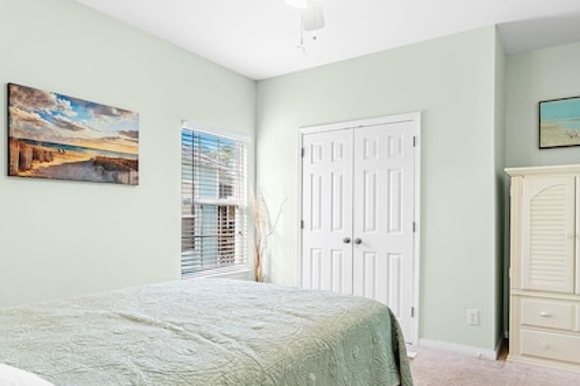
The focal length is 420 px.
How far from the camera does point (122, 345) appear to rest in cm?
148

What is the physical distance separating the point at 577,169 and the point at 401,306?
1.76 meters

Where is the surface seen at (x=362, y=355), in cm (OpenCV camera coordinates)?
(33, 73, 190)

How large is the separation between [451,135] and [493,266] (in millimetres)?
1107

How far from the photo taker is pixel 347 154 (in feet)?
13.1

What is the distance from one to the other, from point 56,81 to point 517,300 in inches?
145

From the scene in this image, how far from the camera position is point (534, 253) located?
3.12 meters

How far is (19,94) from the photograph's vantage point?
2.63 m

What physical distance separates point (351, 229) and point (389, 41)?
174cm

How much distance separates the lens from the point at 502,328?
3561 millimetres

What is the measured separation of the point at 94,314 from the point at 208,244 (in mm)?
2229

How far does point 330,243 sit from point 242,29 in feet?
6.95

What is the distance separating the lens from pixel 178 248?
374cm

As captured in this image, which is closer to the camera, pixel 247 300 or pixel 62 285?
pixel 247 300

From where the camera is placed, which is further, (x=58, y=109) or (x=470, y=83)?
(x=470, y=83)

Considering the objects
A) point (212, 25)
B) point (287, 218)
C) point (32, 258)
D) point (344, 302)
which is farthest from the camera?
point (287, 218)

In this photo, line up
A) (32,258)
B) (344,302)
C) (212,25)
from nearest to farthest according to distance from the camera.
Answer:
1. (344,302)
2. (32,258)
3. (212,25)

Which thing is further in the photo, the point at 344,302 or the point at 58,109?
the point at 58,109

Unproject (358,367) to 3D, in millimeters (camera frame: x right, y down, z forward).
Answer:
(304, 766, 1848)

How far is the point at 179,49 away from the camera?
12.2 feet

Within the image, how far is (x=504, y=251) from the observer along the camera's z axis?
3578mm

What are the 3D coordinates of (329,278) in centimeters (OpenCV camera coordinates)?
(40, 84, 411)

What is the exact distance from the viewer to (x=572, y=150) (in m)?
3.47
